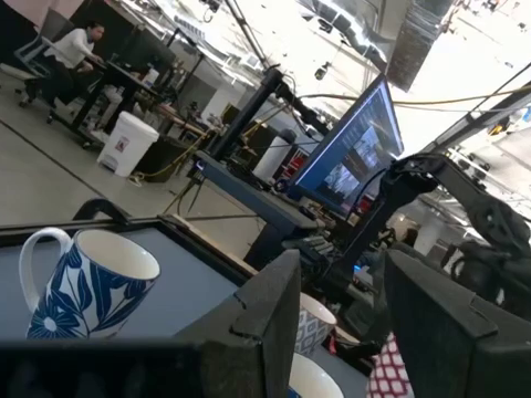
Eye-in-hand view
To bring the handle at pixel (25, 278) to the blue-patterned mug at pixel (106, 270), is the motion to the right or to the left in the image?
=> Right.
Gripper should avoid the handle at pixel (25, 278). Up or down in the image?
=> Up.
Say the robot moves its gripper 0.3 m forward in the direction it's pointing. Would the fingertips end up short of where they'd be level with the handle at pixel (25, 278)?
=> No.
